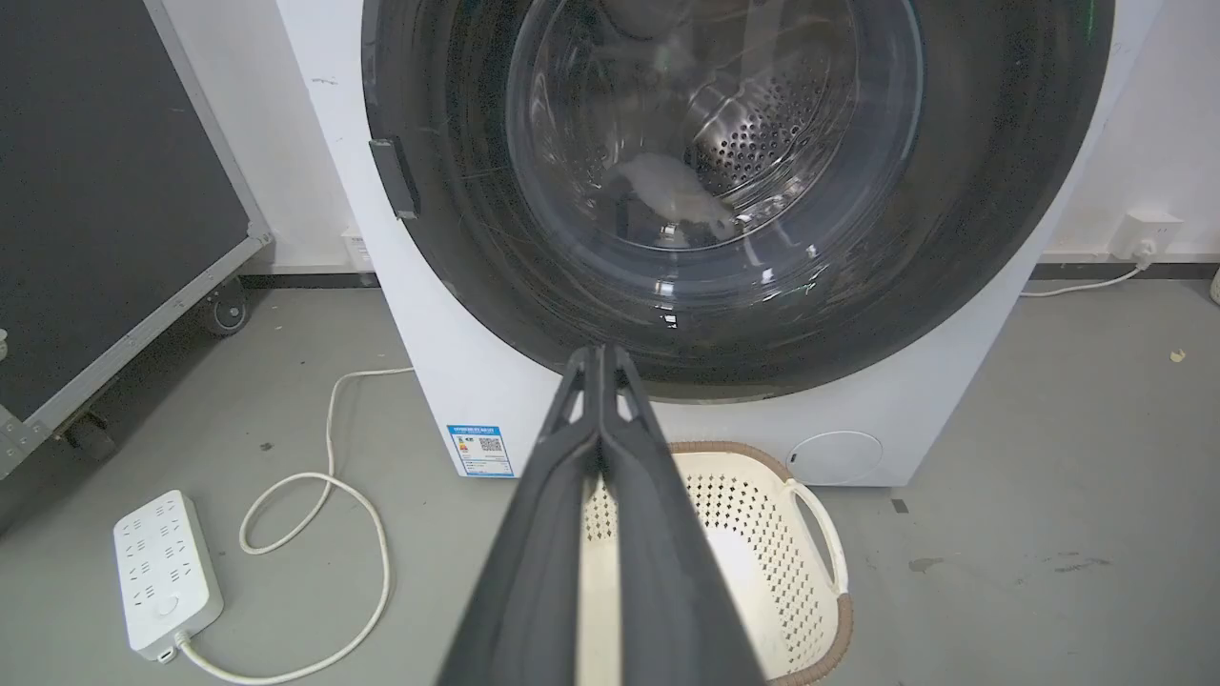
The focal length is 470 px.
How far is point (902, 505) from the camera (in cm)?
62.1
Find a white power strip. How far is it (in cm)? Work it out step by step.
Location: (167, 579)
Opposite edges: (121, 590), (210, 563)
Size in pixels = √((210 − 121)² + (590 − 563)²) = 93 px
Actual size ≈ 11.4 cm
Depth = focal length × actual size / size in pixels = 470 × 11.4 / 93 = 57.6 cm
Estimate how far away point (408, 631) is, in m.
0.536
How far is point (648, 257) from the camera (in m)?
0.453
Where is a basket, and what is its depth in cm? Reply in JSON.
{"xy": [789, 596], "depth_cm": 48.6}
